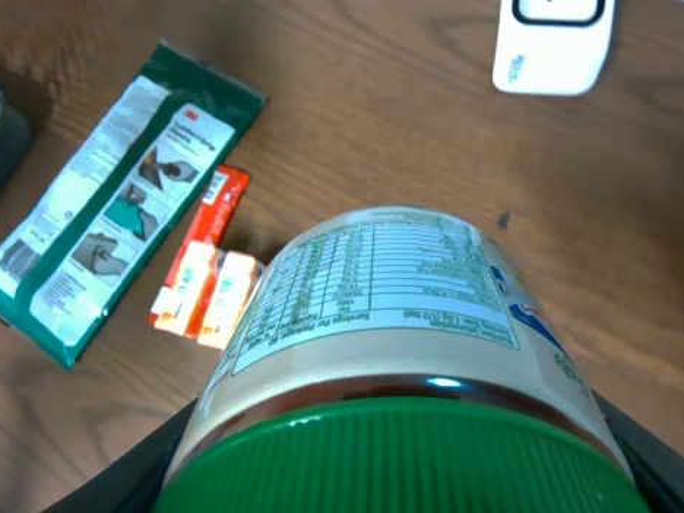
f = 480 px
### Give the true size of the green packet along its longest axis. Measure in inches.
about 11.8 inches

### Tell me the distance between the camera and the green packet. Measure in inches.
about 16.7 inches

